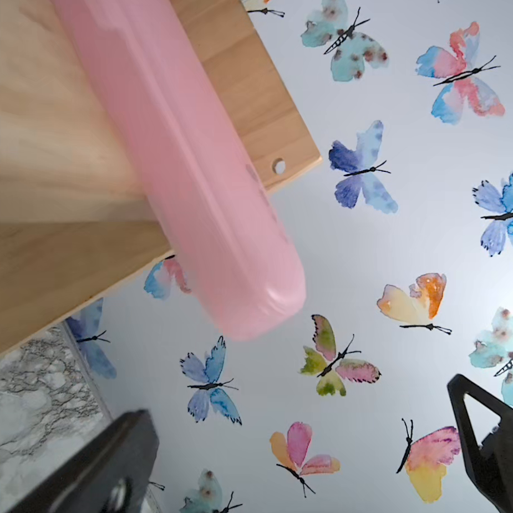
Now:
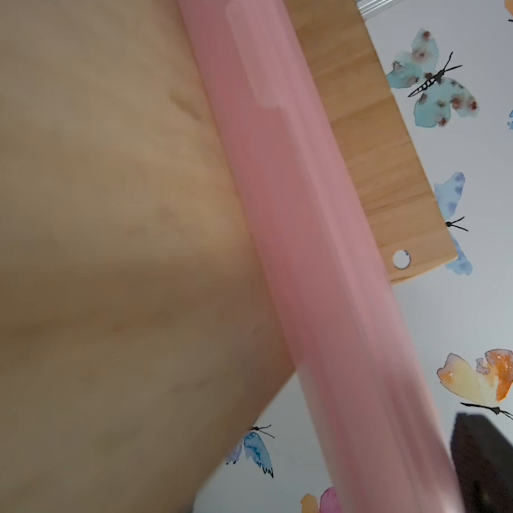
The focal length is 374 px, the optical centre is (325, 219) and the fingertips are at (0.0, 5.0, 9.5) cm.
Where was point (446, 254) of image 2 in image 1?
[312, 156]
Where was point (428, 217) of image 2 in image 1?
[294, 128]
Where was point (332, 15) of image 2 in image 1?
out of view
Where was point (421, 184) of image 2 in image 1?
[286, 102]
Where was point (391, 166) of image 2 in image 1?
[261, 91]
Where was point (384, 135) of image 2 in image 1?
[252, 65]
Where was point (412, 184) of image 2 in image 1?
[279, 104]
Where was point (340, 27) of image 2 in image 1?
out of view
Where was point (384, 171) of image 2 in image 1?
[255, 95]
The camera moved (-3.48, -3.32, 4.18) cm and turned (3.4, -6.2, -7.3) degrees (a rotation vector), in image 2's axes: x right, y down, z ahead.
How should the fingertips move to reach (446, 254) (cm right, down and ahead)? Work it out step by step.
Same point in image 1: (312, 156)
Lens distortion: small
Corrected for the turn = (312, 156) rotated by (-3.4, 6.2, 7.3) degrees = (359, 180)
Shift in x = 359 - 446 = -87 px
Pixels from centre = 359 - 325 = 34 px
Depth = (focal length · move right - pixels from centre · move ahead) / shift = (374 · (-3.48) - 34 · 4.18) / (-87) = (-1301.52 - 142.12) / (-87) = -1443.64 / (-87) = 16.6 cm
Right of the camera ≈ 5.4 cm
Down from the camera ≈ 1.4 cm
From the fingertips = (right, down, depth) - fingertips = (5.4, 1.4, 16.6) - (0.0, 5.0, 9.5) = (5.4, -3.6, 7.1) cm
Between the fingers? no
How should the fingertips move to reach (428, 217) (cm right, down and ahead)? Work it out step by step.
Same point in image 1: (294, 128)
Lens distortion: small
Corrected for the turn = (294, 128) rotated by (-3.4, 6.2, 7.3) degrees = (345, 151)
Shift in x = 345 - 428 = -83 px
Pixels from centre = 345 - 325 = 20 px
Depth = (focal length · move right - pixels from centre · move ahead) / shift = (374 · (-3.48) - 20 · 4.18) / (-83) = (-1301.52 - 83.6) / (-83) = -1385.12 / (-83) = 16.7 cm
Right of the camera = (x - centre x) · depth / focal length = (428 - 325) · 16.7 / 374 = 4.6 cm
Down from the camera = (y - centre y) · depth / focal length = (217 - 219) · 16.7 / 374 = -0.1 cm
From the fingertips = (right, down, depth) - fingertips = (4.6, -0.1, 16.7) - (0.0, 5.0, 9.5) = (4.6, -5.1, 7.2) cm
Between the fingers? no
